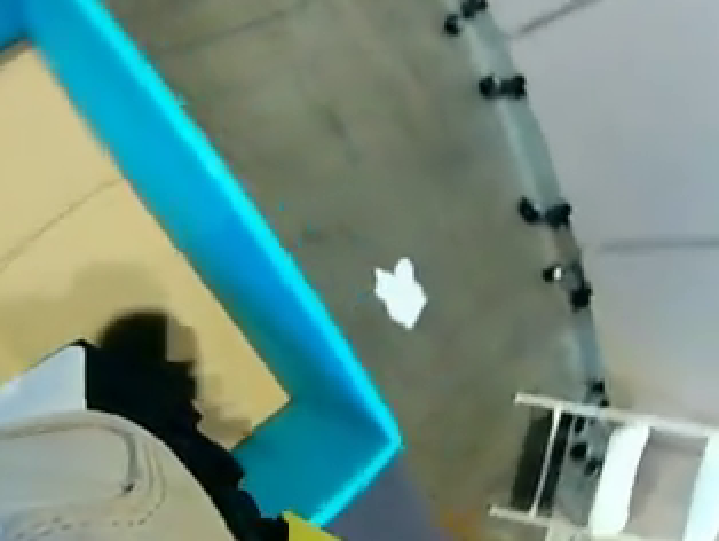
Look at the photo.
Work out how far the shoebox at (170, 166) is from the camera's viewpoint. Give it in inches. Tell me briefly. Approximately 9.2in.
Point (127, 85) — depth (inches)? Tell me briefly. Its depth is about 8.0in.
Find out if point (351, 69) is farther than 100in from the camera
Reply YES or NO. NO
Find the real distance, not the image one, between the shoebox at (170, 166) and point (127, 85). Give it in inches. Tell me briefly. ~1.9in
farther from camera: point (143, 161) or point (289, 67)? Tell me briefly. It's point (289, 67).
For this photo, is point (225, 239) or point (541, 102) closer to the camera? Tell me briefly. Point (225, 239).
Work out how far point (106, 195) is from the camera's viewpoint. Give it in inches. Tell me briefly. The depth is 11.7in.
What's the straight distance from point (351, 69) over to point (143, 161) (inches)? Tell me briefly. The distance is about 49.1in.
